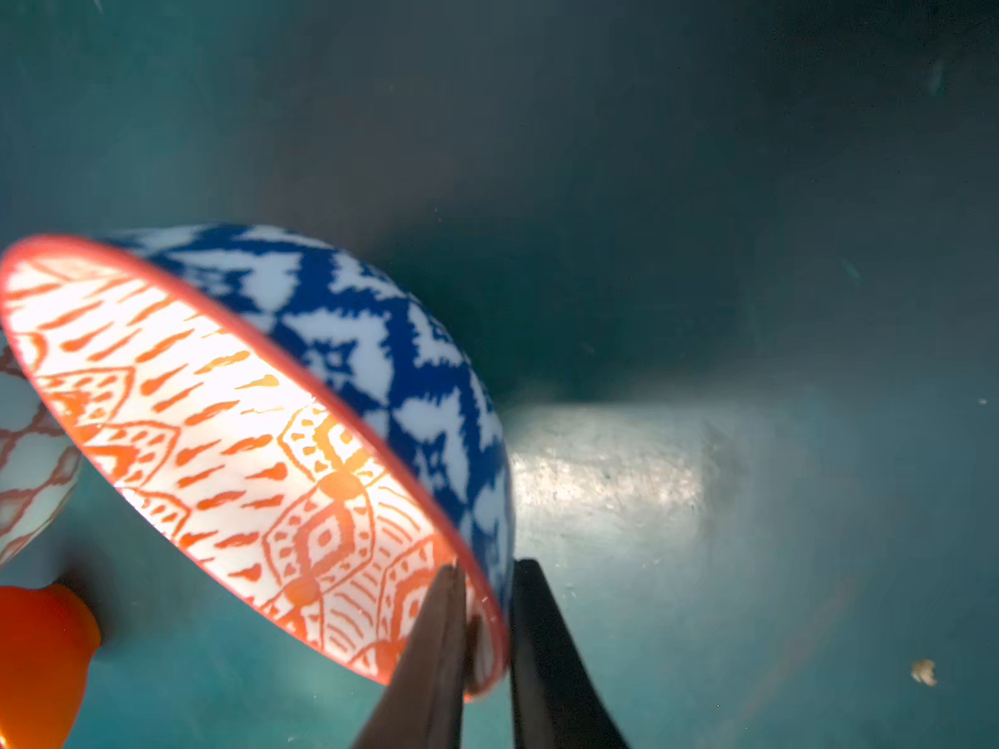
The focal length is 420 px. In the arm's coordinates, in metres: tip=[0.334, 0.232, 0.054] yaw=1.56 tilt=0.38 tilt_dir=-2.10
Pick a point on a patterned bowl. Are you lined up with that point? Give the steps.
Patterned bowl: pixel (235, 439)
Spot straight below the gripper: (535, 485)
Offset right in the picture ≈ -0.084 m
Offset up in the picture ≈ 0.018 m
Picture right, in the arm's axes = (cos(yaw), sin(yaw)) = (cos(1.56), sin(1.56)) = (0.011, 1.000)
Picture up, in the arm's axes = (-sin(yaw), cos(yaw)) = (-1.000, 0.011)
Move = offset right × picture right + offset up × picture up = -0.084 × (0.011, 1.000) + 0.018 × (-1.000, 0.011) = (-0.019, -0.084) m
Target = tip + move = (0.334, 0.232) + (-0.019, -0.084) = (0.315, 0.148) m
Length of the move = √((-0.019)² + (-0.084)²) = 0.086 m
Lined up (within 0.02 m)? 0.086 ≥ 0.02, so no
